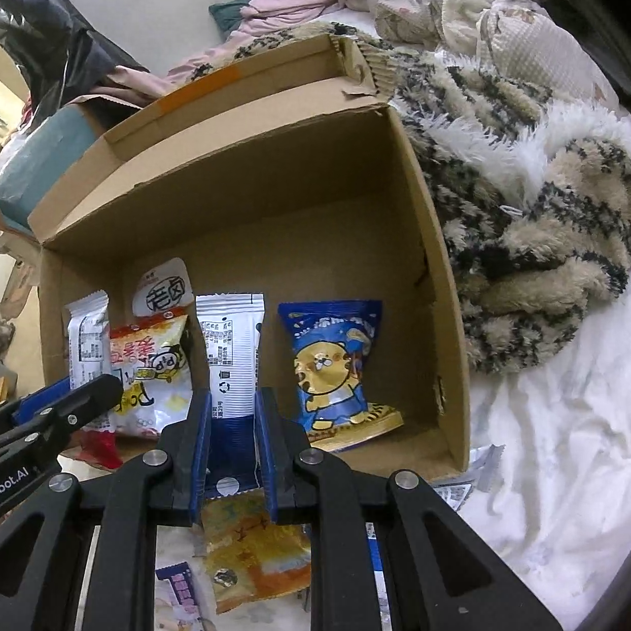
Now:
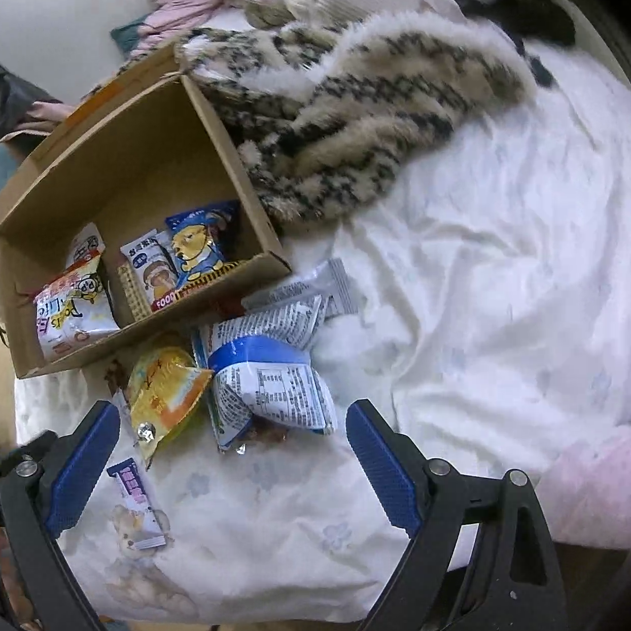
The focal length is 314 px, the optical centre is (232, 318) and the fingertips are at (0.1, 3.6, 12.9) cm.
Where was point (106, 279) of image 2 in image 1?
[189, 347]
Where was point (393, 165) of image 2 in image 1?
[578, 325]
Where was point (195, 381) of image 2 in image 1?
[309, 564]
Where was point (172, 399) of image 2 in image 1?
[270, 562]
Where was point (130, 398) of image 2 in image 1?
[208, 529]
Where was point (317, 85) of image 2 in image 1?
[538, 189]
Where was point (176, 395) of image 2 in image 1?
[277, 562]
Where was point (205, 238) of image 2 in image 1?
[346, 373]
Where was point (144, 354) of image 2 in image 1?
[240, 492]
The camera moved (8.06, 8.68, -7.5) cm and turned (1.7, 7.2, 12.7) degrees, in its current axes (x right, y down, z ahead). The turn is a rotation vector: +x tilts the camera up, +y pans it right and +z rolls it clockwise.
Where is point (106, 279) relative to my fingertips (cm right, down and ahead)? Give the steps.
Match in image 1: (189, 347)
Lens distortion: small
Without the rotation = (189, 347) rotated by (-1.7, -7.2, -12.7) degrees = (157, 371)
Disparity in y = 371 - 279 = 92 px
Pixels from centre = 371 - 318 = 53 px
Depth = (focal length · move down - pixels from centre · move ahead) / disparity = (314 · 8.68 - 53 · (-7.5)) / 92 = (2725.52 - (-397.5)) / 92 = 3123.02 / 92 = 33.9 cm
Right of the camera ≈ -14.6 cm
Down from the camera ≈ -4.6 cm
Offset = (right, down, depth) - fingertips = (-14.6, -4.6, 33.9) - (0.1, 3.6, 12.9) = (-14.7, -8.2, 21.0) cm
If I closed now, would that point be between the fingertips? no
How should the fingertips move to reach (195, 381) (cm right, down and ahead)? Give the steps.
Match in image 1: (309, 564)
Lens distortion: too large to triangulate
Depth by eye ≈ 20.7 cm
Right of the camera = (x - centre x) · depth / focal length = (195 - 232) · 20.7 / 314 = -2.4 cm
Down from the camera = (y - centre y) · depth / focal length = (381 - 318) · 20.7 / 314 = 4.2 cm
Offset = (right, down, depth) - fingertips = (-2.4, 4.2, 20.7) - (0.1, 3.6, 12.9) = (-2.5, 0.6, 7.8) cm
If I closed now, would that point be between the fingertips? no
